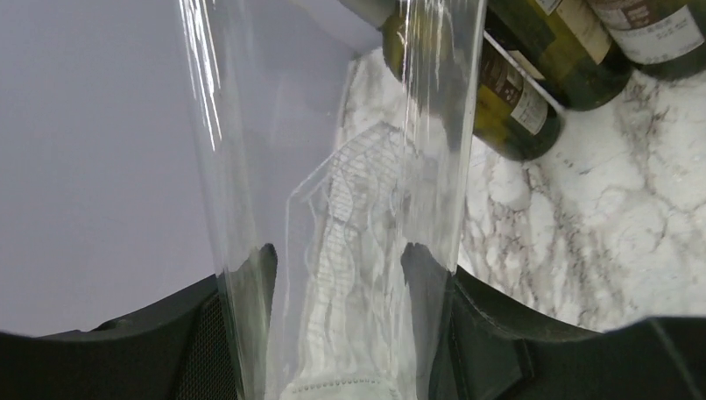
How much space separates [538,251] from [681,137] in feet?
0.489

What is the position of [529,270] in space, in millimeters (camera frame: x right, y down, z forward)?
(174, 69, 367)

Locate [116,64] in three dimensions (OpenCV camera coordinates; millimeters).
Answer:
(-361, -207, 586)

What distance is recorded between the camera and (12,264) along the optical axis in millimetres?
478

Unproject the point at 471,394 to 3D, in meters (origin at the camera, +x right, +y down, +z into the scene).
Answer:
(0.024, 0.039, 0.075)

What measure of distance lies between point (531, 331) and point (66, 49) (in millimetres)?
698

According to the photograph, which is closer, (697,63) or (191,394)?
(191,394)

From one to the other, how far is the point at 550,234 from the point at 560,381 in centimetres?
35.6

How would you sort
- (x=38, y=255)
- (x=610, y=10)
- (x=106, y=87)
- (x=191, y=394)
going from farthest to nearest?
(x=106, y=87) → (x=38, y=255) → (x=610, y=10) → (x=191, y=394)

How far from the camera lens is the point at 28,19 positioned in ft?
1.748

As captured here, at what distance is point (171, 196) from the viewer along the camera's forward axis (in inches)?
23.65

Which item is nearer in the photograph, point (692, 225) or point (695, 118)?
point (692, 225)

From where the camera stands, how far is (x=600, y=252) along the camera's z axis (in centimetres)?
32.1

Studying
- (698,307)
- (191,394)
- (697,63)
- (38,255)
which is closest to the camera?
(191,394)

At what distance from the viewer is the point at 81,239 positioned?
52.3cm

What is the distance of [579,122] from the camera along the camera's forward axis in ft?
1.247

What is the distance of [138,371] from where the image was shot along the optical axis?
0.180ft

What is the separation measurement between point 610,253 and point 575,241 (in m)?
0.032

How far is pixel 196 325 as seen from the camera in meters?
0.076

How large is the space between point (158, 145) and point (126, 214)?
0.118 m

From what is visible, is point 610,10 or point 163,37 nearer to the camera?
point 610,10

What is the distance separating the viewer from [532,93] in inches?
14.06

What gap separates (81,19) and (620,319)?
764 mm
